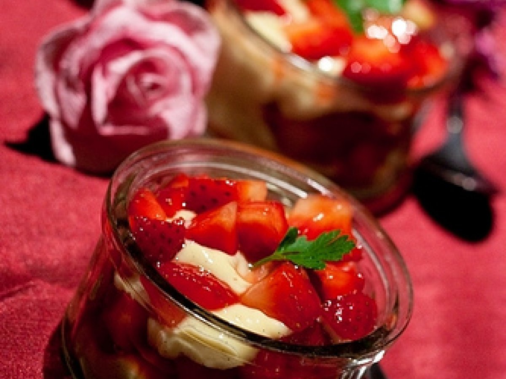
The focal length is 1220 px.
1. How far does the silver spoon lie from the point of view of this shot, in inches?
19.5
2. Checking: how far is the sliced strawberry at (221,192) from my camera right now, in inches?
13.1
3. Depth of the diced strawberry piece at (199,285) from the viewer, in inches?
11.9
